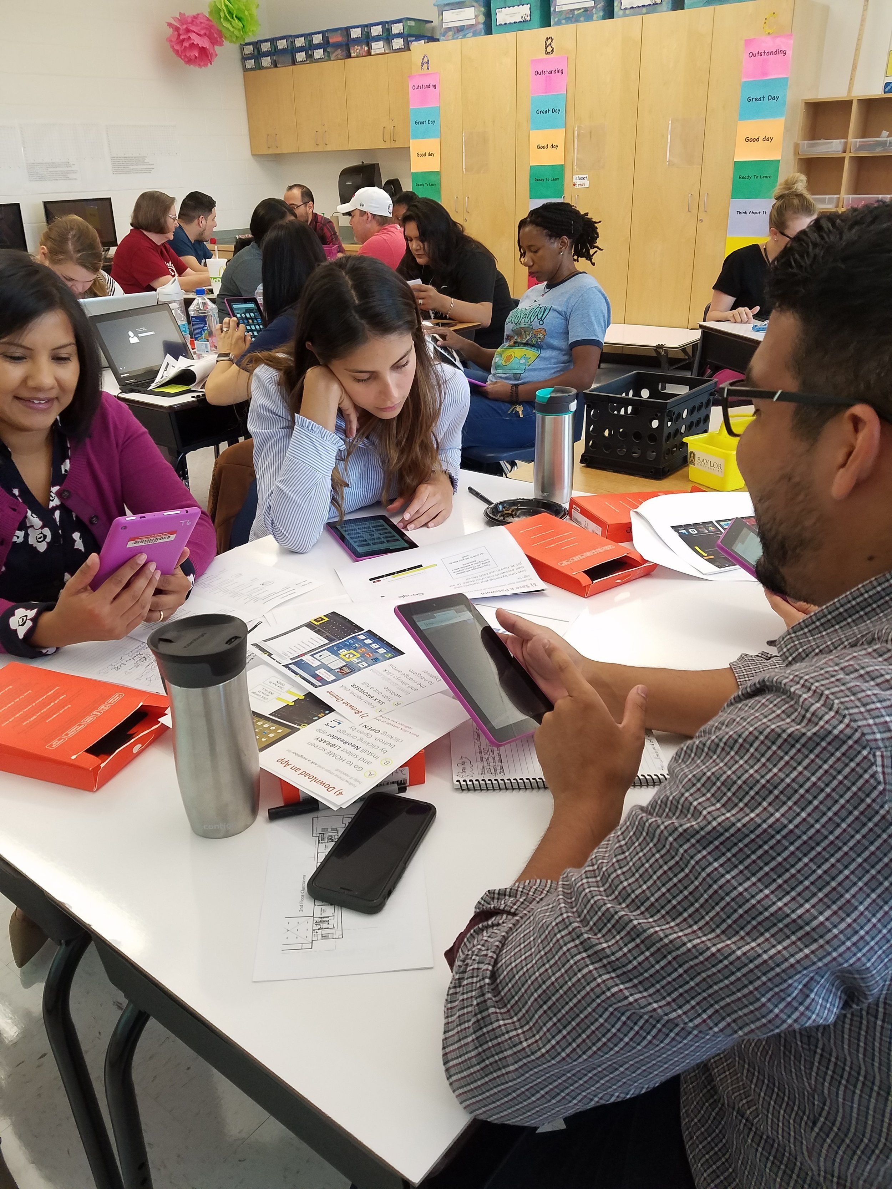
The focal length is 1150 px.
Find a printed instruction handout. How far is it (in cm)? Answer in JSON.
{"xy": [338, 737], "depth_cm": 112.9}
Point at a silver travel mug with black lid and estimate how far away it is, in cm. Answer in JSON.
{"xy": [211, 720], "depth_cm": 99.8}
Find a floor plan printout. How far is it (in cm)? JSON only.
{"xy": [332, 926], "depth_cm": 95.2}
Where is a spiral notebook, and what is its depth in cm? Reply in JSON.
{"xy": [523, 762], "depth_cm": 112.7}
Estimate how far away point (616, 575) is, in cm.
147.0
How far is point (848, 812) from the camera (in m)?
0.688
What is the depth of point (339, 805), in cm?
103.3
